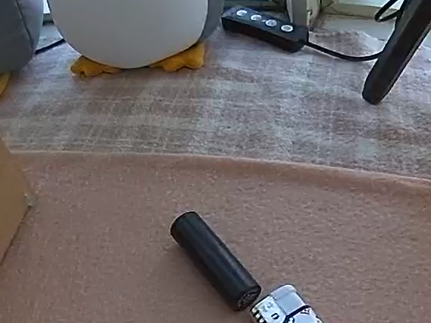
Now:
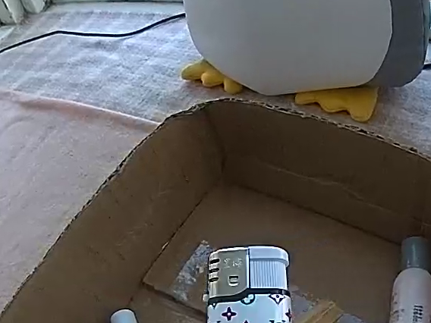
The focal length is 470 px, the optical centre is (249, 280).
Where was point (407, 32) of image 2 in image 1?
[5, 23]
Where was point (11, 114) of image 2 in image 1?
out of view
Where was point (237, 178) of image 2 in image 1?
out of view
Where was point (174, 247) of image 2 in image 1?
out of view
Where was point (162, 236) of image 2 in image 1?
out of view
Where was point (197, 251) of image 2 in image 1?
out of view
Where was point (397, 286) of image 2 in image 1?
out of view
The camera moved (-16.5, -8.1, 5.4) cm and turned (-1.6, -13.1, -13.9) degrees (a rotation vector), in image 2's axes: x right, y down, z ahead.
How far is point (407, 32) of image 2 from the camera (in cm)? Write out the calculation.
Match in image 1: (5, 23)
Lens distortion: too large to triangulate
Depth by eye ≈ 25.2 cm
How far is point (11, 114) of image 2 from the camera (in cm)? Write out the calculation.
Match in image 1: out of view, so can't triangulate
Depth by eye ≈ 37.4 cm
